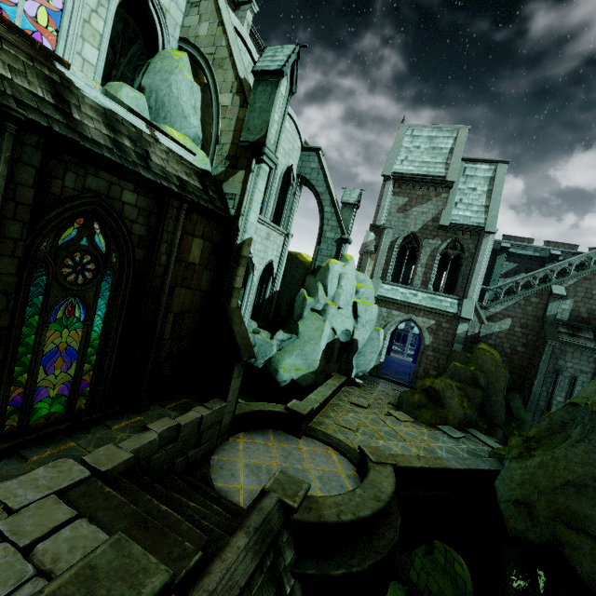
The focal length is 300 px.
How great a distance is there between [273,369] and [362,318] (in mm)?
6886

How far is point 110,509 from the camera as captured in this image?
4871 millimetres

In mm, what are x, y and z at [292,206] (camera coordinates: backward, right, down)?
(-21766, -374, -6700)

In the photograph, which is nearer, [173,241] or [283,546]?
[283,546]

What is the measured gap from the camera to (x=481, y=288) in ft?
73.5

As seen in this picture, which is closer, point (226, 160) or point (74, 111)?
point (74, 111)

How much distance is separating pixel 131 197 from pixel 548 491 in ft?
44.5

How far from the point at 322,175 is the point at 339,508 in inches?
767

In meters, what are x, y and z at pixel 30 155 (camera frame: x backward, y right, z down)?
(-4.68, -4.20, -2.24)

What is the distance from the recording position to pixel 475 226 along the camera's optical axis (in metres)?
21.9

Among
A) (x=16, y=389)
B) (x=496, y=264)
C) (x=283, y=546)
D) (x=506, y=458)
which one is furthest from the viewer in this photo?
(x=496, y=264)

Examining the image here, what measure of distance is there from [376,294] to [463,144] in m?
13.7

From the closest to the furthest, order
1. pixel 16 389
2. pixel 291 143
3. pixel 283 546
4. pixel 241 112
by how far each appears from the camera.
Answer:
pixel 283 546
pixel 16 389
pixel 241 112
pixel 291 143

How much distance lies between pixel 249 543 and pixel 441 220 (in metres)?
23.3

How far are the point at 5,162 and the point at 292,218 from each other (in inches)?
723

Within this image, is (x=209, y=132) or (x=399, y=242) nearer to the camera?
(x=209, y=132)

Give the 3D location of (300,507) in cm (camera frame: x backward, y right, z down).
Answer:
(-683, 5, 479)

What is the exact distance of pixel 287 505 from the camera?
649 cm

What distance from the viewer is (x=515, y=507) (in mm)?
8914

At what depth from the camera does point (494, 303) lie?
72.2 ft

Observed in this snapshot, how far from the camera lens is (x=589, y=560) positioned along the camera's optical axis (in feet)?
24.0

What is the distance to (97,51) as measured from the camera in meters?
8.70

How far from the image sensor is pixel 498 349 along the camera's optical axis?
21969 mm
